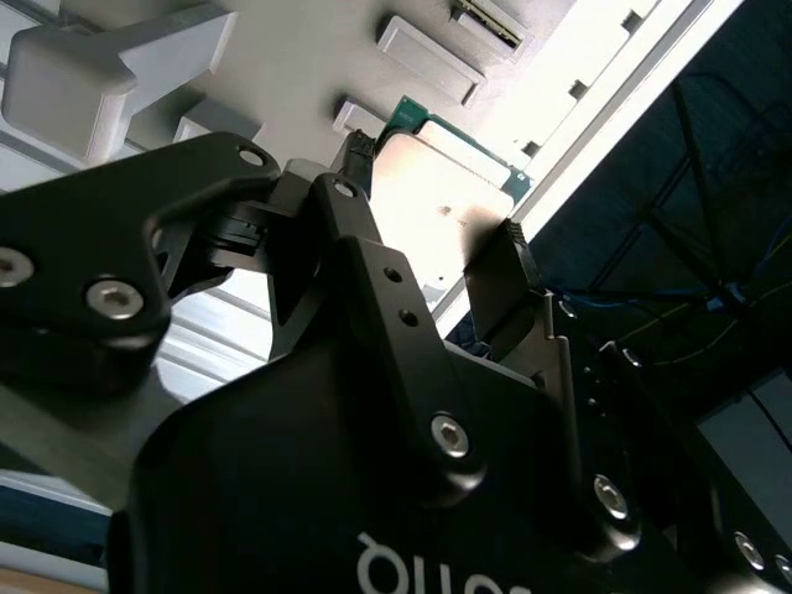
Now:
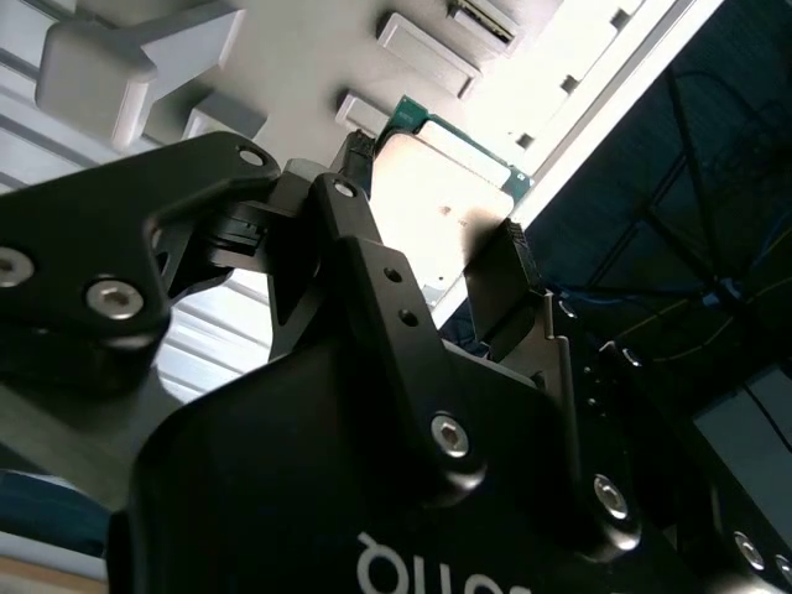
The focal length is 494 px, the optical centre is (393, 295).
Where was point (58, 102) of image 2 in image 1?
[28, 115]
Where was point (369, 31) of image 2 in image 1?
[368, 35]
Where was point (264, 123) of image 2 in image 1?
[258, 130]
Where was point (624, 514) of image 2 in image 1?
on the gripper
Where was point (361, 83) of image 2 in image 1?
[361, 89]
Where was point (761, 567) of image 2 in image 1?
on the gripper
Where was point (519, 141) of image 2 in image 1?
[524, 149]
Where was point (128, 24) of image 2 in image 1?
[114, 26]
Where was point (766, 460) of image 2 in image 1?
[771, 466]
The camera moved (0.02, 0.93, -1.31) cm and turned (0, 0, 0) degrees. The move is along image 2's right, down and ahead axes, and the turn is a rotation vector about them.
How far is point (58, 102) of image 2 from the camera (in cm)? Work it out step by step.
Same point in image 1: (28, 115)
Lens distortion: small
Without the rotation = (28, 115) rotated by (0, 0, 0) degrees = (28, 115)
Parallax in x = 28 - 58 = -30 px
Pixels from centre = 28 - 393 = -365 px
Depth = (focal length * move right - pixels from centre * move ahead) / parallax = (494 * 0.02 - (-365) * (-1.31)) / (-30) = (9.88 - 478.15) / (-30) = -468.27 / (-30) = 15.6 cm
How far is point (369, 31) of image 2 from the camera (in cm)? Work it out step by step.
Same point in image 1: (368, 35)
Lens distortion: small
Without the rotation = (368, 35) rotated by (0, 0, 0) degrees = (368, 35)
Parallax in y = 35 - 31 = 4 px, too small to triangulate
Depth: about 26.4 cm
